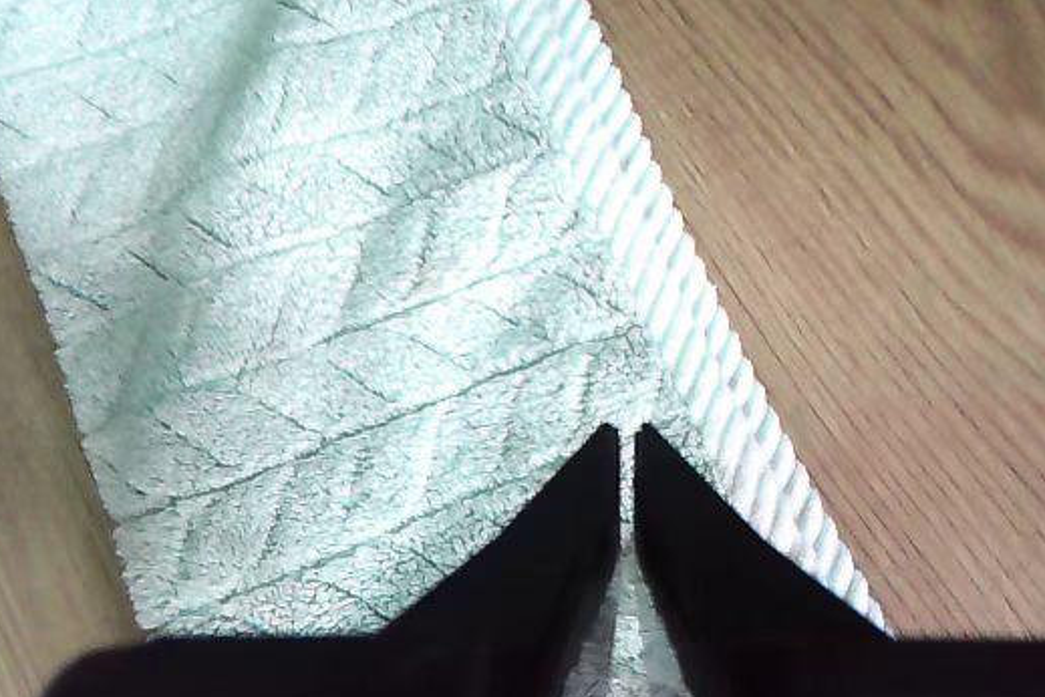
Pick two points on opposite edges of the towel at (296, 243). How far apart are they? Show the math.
Physical span ≈ 13.8 cm
Edges: (48, 324), (640, 131)
Span in pixels = √((640 - 48)² + (324 - 131)²) = 623 px
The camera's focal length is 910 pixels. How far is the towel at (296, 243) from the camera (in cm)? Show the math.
Distance from the camera = focal length · physical span / span in pixels = 910 · 13.8 / 623 = 20.2 cm
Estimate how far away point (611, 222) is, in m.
0.198
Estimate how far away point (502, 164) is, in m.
0.202
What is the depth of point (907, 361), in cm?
19.7
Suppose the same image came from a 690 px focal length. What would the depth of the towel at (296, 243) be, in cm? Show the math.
Distance from the camera = focal length · physical span / span in pixels = 690 · 13.8 / 623 = 15.3 cm
